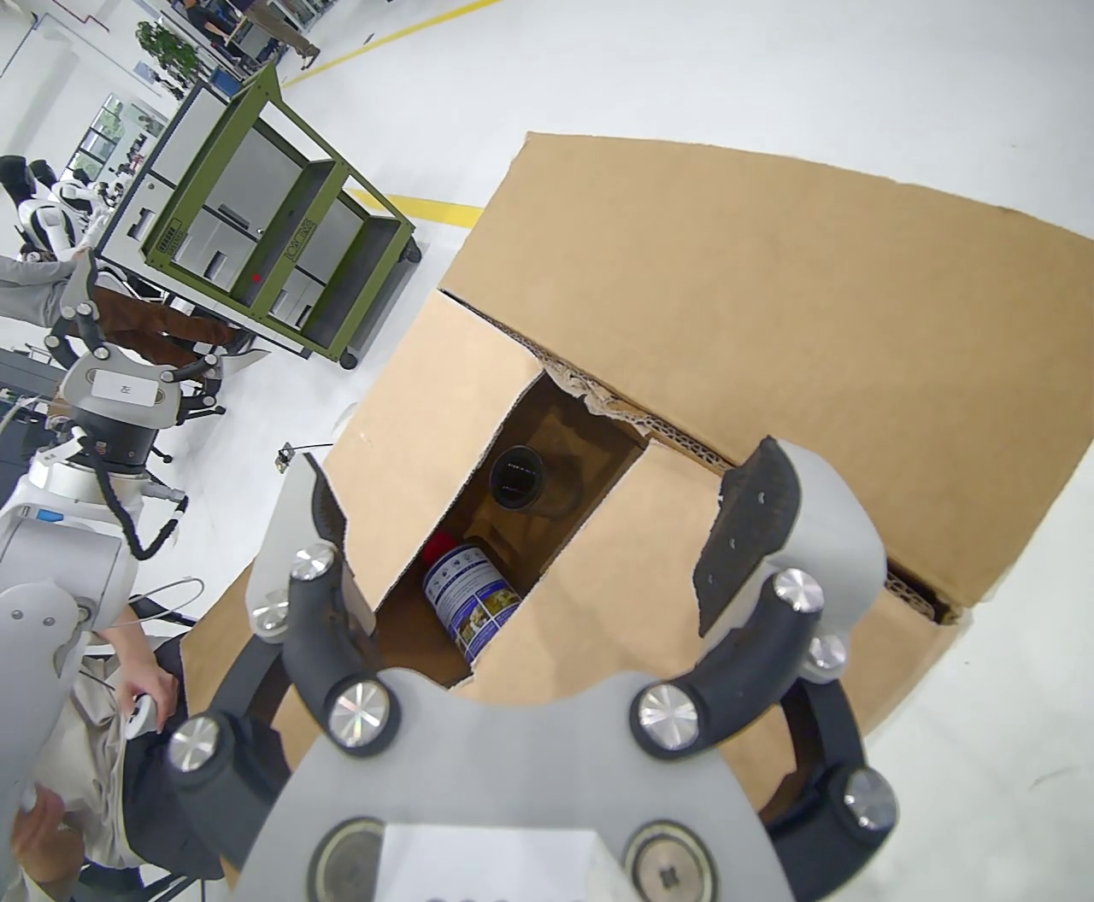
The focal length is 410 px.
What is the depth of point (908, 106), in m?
0.82
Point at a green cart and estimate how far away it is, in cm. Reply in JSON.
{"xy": [257, 231], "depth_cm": 151.0}
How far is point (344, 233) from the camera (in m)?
1.79
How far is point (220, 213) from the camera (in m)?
1.41
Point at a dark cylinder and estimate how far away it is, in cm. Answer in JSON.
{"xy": [517, 479], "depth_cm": 33.2}
